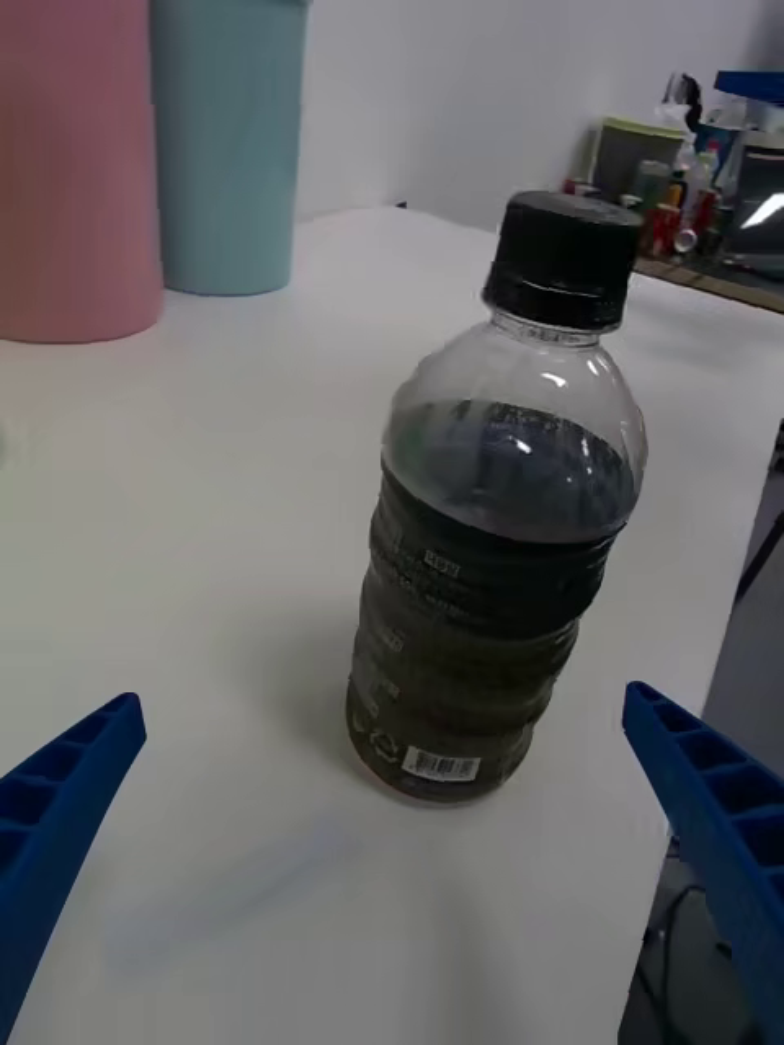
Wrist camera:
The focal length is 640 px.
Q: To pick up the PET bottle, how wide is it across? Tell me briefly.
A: I'd put it at 6.3 cm.
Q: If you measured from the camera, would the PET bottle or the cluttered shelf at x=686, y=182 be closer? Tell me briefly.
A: The PET bottle is closest.
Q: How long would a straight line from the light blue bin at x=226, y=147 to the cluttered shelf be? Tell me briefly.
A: Best guess: 152.9 cm.
